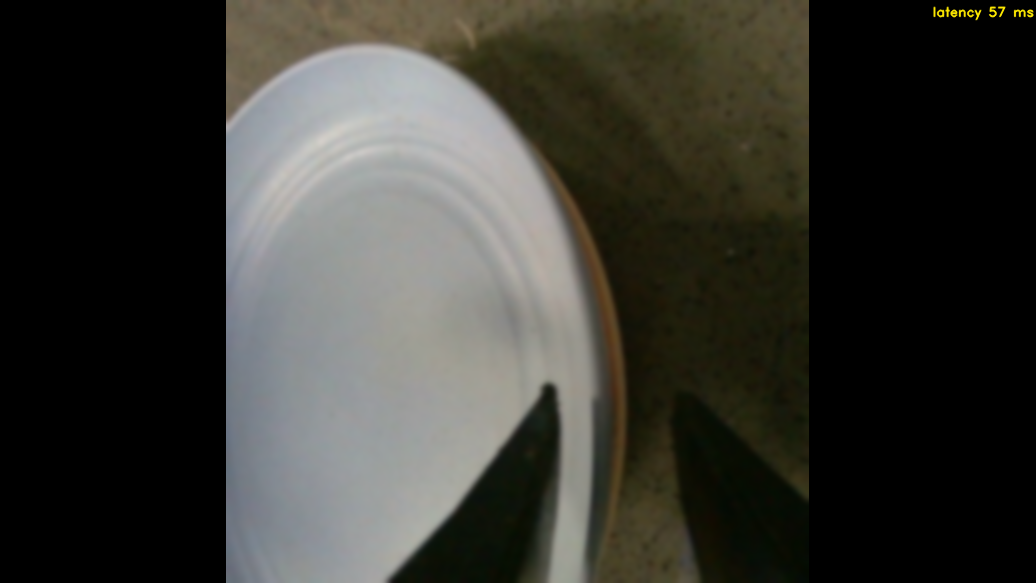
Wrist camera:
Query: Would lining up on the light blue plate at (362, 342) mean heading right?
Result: No.
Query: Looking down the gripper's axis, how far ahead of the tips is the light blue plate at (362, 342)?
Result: Something like 6.3 cm.
